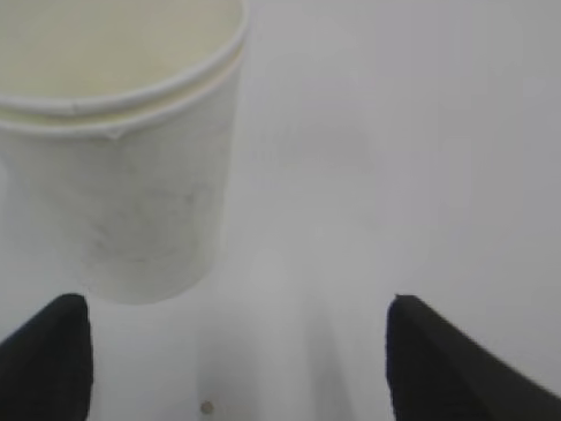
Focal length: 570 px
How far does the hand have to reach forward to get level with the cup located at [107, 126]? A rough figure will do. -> 15 millimetres
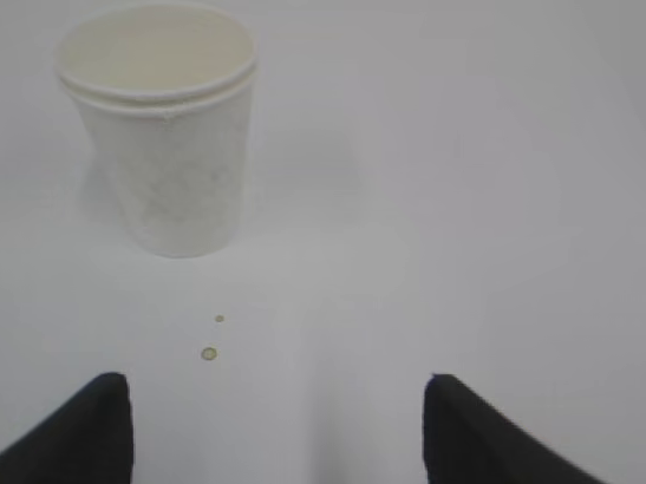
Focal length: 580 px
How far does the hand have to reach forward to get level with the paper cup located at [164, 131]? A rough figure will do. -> 110 millimetres
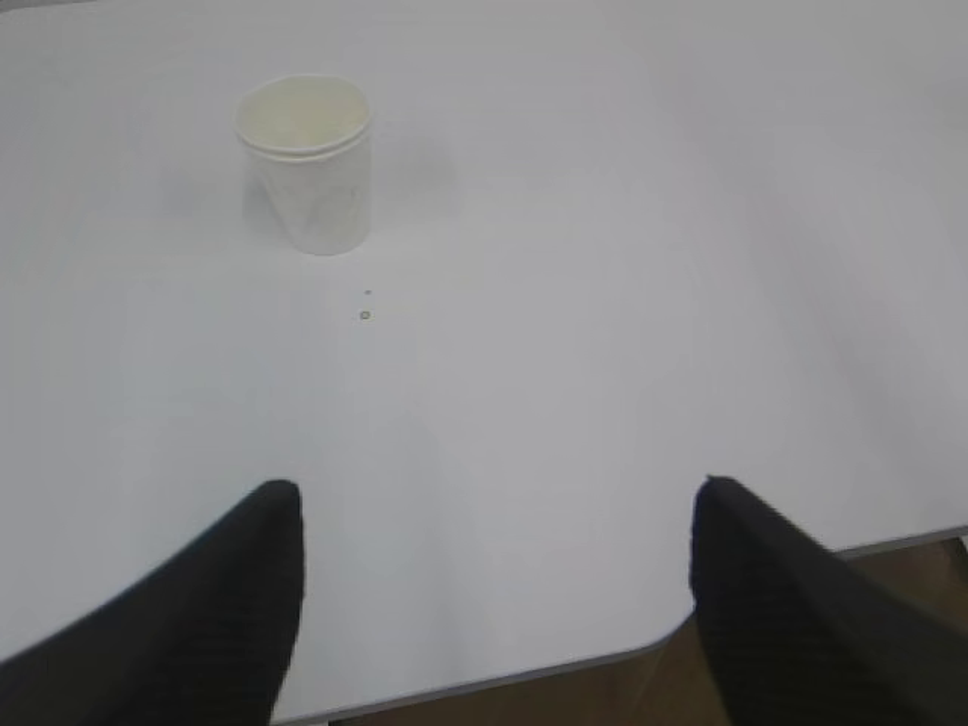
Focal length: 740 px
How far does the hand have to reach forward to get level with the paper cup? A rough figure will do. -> 309 millimetres
